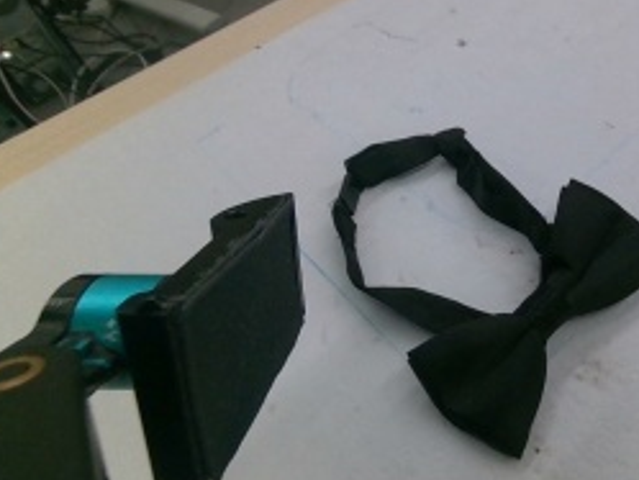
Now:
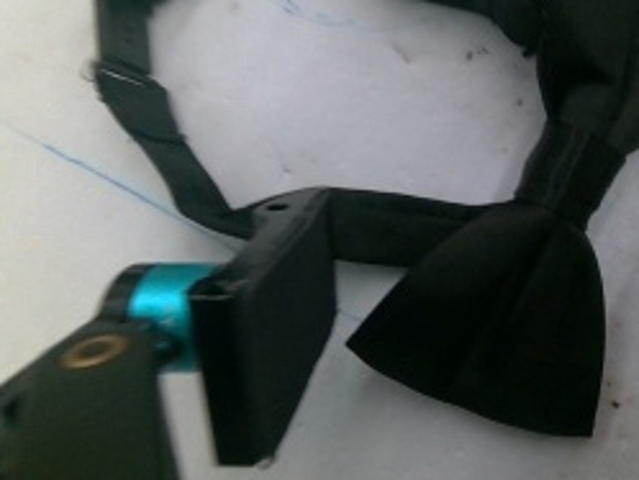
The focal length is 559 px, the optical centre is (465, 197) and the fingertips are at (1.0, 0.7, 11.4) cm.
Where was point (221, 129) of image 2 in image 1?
[376, 251]
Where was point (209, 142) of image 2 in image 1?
[367, 255]
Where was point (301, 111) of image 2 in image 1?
[418, 254]
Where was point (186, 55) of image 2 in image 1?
[372, 213]
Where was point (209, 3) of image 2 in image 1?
[391, 194]
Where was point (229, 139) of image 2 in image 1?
[377, 257]
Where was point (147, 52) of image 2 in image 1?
[355, 206]
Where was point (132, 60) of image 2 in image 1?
[349, 205]
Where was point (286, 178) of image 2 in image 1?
[398, 283]
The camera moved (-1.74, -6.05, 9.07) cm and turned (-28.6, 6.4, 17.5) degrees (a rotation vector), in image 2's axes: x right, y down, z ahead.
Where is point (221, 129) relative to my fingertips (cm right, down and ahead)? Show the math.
In image 1: (376, 251)
Lens distortion: small
Corrected for the turn = (376, 251) rotated by (28.6, -6.4, -17.5) degrees = (279, 0)
Shift in y = 0 - 129 = -129 px
Pixels from centre = 0 - 197 = -197 px
Depth = (focal length * move down - pixels from centre * move ahead) / shift = (559 * (-6.05) - (-197) * 9.07) / (-129) = (-3381.95 - (-1786.79)) / (-129) = -1595.16 / (-129) = 12.4 cm
Right of the camera = (x - centre x) * depth / focal length = (221 - 465) * 12.4 / 559 = -5.4 cm
Down from the camera = (y - centre y) * depth / focal length = (129 - 197) * 12.4 / 559 = -1.5 cm
From the fingertips = (right, down, depth) - fingertips = (-5.4, -1.5, 12.4) - (1.0, 0.7, 11.4) = (-6.4, -2.2, 1.0) cm
Would the fingertips close on that exact spot? no
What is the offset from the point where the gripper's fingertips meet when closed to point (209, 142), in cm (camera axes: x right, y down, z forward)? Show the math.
In image 1: (367, 255)
Lens distortion: small
Corrected for the turn = (367, 255) rotated by (28.6, -6.4, -17.5) degrees = (271, 7)
Shift in y = 7 - 142 = -135 px
Pixels from centre = 7 - 197 = -190 px
Depth = (focal length * move down - pixels from centre * move ahead) / shift = (559 * (-6.05) - (-190) * 9.07) / (-135) = (-3381.95 - (-1723.3)) / (-135) = -1658.65 / (-135) = 12.3 cm
Right of the camera = (x - centre x) * depth / focal length = (209 - 465) * 12.3 / 559 = -5.6 cm
Down from the camera = (y - centre y) * depth / focal length = (142 - 197) * 12.3 / 559 = -1.2 cm
From the fingertips = (right, down, depth) - fingertips = (-5.6, -1.2, 12.3) - (1.0, 0.7, 11.4) = (-6.6, -1.9, 0.9) cm
Would the fingertips close on that exact spot? no
